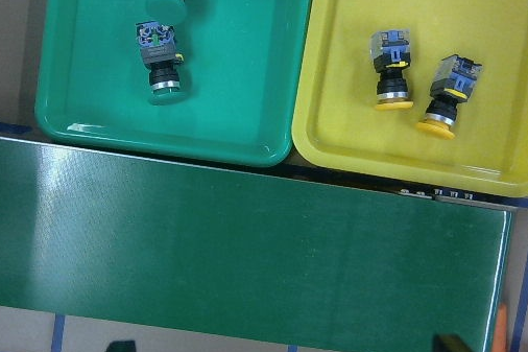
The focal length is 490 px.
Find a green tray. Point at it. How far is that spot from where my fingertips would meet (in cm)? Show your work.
Where the fingertips would meet: at (280, 348), depth ≈ 16.0 cm
Green tray: at (239, 38), depth ≈ 49.8 cm
Forward = object depth - fingertip depth = 49.8 - 16.0 = 33.8 cm
Right of the fingertips ≈ -1.8 cm
Down from the fingertips ≈ -19.6 cm
Straight-line distance = sqrt(forward^2 + right^2 + down^2) = sqrt(33.8^2 + (-1.8)^2 + (-19.6)^2) = 39.1 cm
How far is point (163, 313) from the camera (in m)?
0.44
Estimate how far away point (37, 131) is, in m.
0.50
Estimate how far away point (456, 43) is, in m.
0.50
